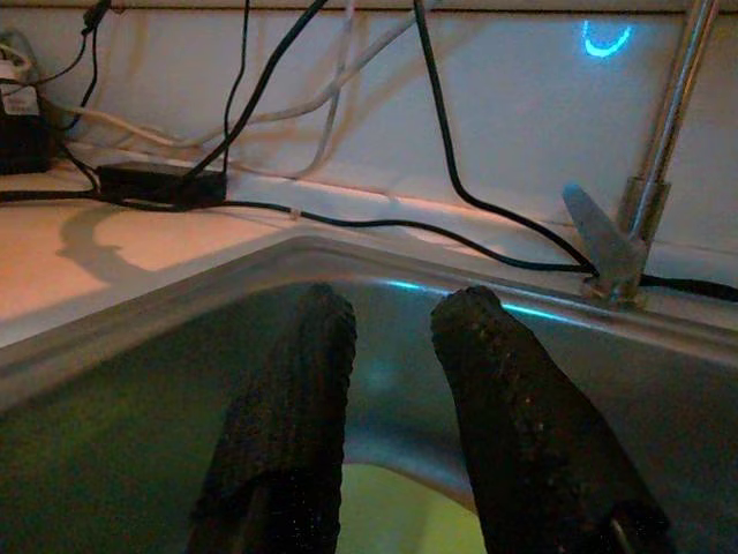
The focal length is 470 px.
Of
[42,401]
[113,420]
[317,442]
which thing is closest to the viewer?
[317,442]

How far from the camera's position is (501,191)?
0.39 m

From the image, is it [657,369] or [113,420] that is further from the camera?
[657,369]

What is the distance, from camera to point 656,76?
31.8 cm

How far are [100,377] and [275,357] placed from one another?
0.20 metres

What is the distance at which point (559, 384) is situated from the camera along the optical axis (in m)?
0.07

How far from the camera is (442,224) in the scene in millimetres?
422

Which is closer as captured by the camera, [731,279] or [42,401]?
[42,401]

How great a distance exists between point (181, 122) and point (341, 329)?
50.2 cm

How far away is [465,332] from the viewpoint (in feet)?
0.28

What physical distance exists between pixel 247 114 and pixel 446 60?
17.4cm

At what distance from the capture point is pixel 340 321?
3.59 inches

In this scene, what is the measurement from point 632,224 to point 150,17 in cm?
51.6

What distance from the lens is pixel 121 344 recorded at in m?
0.24

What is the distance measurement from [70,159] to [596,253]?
0.60 meters

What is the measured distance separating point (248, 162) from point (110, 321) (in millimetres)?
289

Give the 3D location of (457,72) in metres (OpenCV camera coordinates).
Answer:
(0.072, -0.164, 0.375)

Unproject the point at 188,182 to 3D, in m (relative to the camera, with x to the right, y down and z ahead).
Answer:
(-0.189, -0.094, 0.482)

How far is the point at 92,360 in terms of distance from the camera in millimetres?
226

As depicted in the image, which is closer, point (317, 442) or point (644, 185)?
point (317, 442)

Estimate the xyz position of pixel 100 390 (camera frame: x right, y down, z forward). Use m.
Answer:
(-0.133, 0.058, 0.227)

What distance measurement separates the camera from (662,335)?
29.9 cm

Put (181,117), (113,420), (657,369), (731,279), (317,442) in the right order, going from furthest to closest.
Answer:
(181,117)
(731,279)
(657,369)
(113,420)
(317,442)
